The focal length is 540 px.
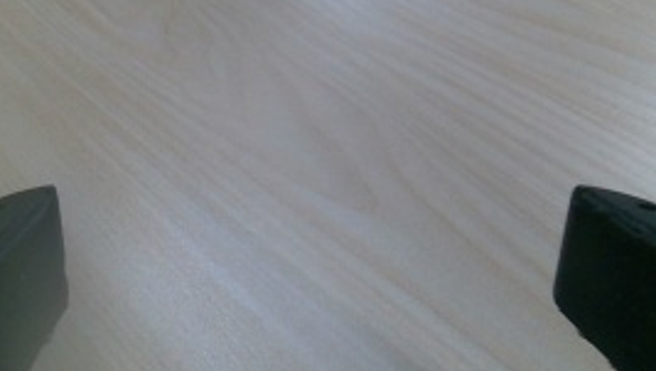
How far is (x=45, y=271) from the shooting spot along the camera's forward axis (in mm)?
71

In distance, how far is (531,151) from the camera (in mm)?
188

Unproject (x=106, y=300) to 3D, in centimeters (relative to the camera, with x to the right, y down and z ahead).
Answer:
(-6.3, 3.3, 14.6)

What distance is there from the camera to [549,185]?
18.1 cm

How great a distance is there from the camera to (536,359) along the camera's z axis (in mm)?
149

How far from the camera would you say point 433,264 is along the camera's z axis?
16.2 cm

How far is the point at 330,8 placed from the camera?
221 mm

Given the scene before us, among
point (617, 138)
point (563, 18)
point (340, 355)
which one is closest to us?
point (340, 355)

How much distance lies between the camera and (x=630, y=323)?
3.11 inches

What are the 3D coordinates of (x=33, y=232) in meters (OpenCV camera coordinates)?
(-0.040, 0.006, 0.068)

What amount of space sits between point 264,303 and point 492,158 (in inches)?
3.56

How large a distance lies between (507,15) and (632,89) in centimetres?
5.4

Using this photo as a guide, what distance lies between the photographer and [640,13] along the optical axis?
0.232 m

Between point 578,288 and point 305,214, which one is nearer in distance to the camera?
point 578,288

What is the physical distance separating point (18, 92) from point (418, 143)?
0.145 meters

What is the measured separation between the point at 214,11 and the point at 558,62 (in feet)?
0.445

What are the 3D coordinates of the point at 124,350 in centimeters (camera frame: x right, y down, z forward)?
(-5.5, 4.5, 13.9)

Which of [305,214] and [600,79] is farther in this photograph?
[600,79]

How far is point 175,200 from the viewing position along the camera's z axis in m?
0.165

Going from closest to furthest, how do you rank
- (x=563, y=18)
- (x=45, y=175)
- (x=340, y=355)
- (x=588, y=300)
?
1. (x=588, y=300)
2. (x=340, y=355)
3. (x=45, y=175)
4. (x=563, y=18)

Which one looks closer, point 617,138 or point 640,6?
point 617,138

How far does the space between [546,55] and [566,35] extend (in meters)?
0.016

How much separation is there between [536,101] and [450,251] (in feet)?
0.237
